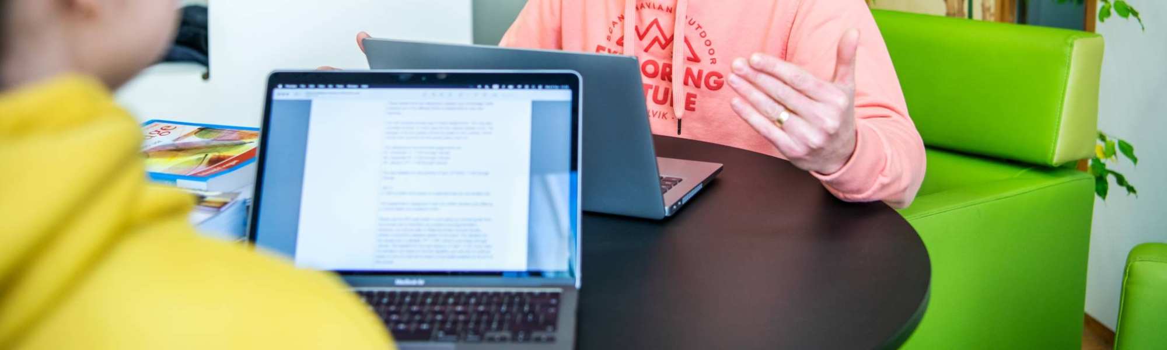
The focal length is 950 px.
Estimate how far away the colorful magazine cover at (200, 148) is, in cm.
112.4
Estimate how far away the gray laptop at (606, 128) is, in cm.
102.1
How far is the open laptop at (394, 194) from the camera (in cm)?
84.0
